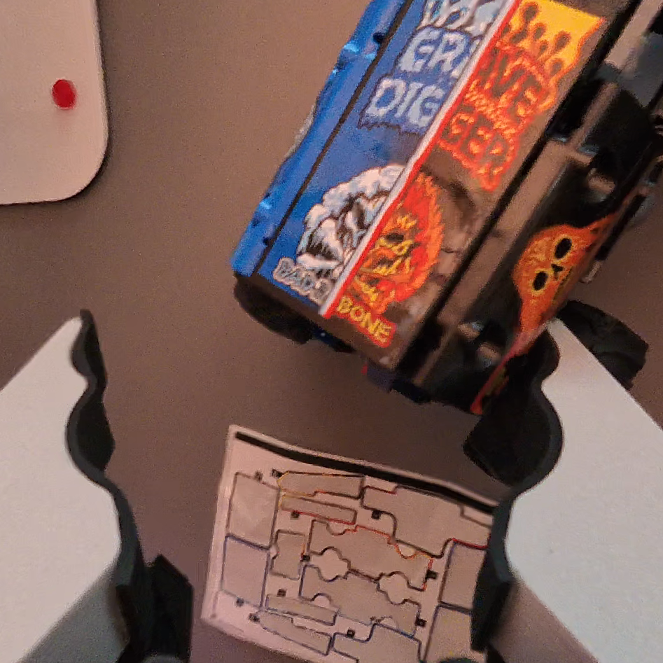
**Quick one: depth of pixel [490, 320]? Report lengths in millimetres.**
Approx. 107 millimetres.

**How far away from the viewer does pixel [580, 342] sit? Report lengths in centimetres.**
Approx. 11.7 centimetres.

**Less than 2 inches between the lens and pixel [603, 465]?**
No.

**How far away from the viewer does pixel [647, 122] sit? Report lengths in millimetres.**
Approx. 104 millimetres.

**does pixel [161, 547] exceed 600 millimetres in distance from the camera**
No.

